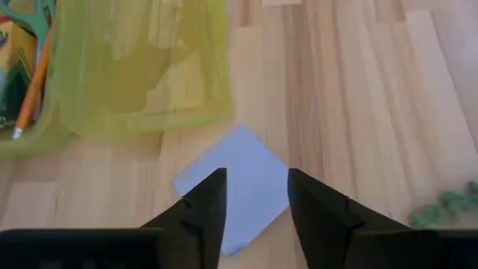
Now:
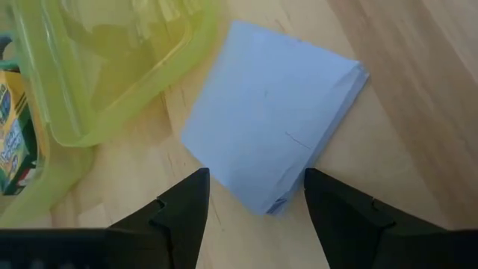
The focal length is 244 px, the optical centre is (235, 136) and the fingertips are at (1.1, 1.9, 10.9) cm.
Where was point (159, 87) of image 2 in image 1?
[162, 124]
